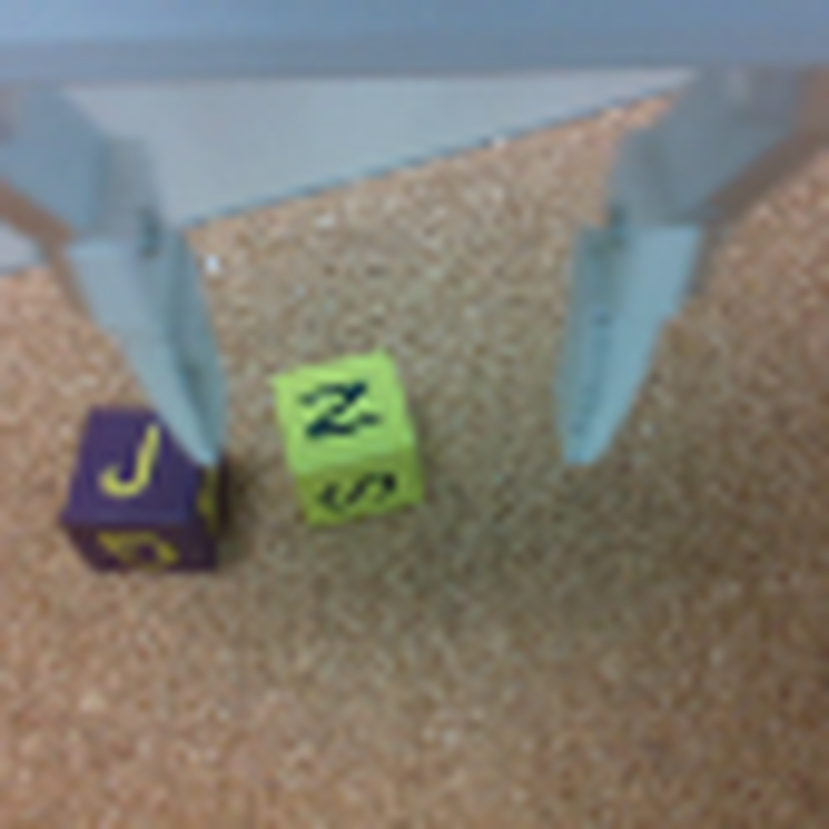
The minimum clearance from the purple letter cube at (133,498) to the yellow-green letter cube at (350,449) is 2 centimetres.
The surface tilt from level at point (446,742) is 0 degrees.
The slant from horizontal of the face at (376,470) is 87 degrees.
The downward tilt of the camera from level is 57 degrees.
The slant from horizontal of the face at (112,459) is 2 degrees.
